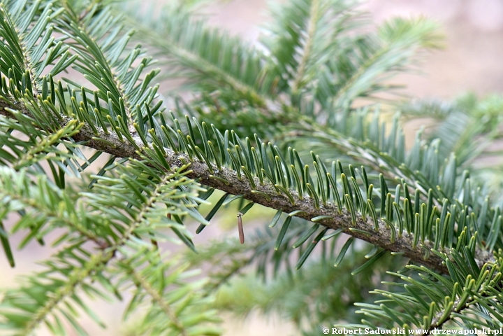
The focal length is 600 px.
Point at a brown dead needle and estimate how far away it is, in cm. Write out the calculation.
Position in the image: (240, 227)
Edges: (239, 212), (242, 243)
Size in pixels = sqrt((242 - 239)**2 + (243 - 212)**2) = 31 px
Real size ~ 1.6 cm
Distance = focal length * real size / size in pixels = 600 * 1.6 / 31 = 31.0 cm
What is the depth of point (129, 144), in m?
0.288
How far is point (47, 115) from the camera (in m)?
0.276
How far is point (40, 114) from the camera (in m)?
0.270
